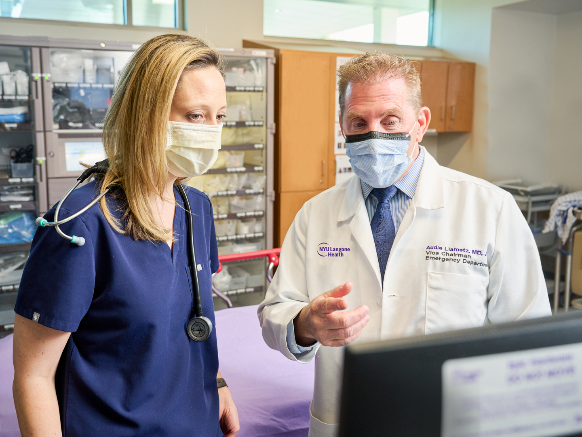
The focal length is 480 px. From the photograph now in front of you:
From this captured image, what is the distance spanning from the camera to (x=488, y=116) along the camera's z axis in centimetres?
535

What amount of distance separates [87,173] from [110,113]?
17cm

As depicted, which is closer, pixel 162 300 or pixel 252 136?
pixel 162 300

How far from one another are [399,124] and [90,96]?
3.20m

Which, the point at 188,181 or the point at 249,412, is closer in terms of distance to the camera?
the point at 188,181

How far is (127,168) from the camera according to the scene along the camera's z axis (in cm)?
113

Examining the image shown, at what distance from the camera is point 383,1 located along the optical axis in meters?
5.72

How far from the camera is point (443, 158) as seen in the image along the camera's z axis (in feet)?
19.9

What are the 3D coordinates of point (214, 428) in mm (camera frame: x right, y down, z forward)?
(-203, 559, 1273)

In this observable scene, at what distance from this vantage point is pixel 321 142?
4603 millimetres

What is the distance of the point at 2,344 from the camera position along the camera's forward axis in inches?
91.4

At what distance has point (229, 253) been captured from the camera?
460 cm

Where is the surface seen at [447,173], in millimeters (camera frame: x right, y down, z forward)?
(446, -129, 1376)

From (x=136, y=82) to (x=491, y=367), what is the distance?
1.00 meters

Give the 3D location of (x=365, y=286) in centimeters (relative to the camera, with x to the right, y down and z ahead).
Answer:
(20, 18, 130)

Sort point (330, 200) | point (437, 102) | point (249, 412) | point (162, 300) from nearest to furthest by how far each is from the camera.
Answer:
1. point (162, 300)
2. point (330, 200)
3. point (249, 412)
4. point (437, 102)

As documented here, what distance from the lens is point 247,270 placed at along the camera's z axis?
472 cm

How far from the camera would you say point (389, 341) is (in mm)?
458

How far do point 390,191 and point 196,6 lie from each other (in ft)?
12.6

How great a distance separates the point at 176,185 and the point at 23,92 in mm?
2810

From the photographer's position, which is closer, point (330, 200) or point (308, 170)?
point (330, 200)

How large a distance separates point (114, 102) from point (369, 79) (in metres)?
0.66

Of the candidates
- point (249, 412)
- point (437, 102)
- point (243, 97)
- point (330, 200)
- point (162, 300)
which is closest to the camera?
point (162, 300)
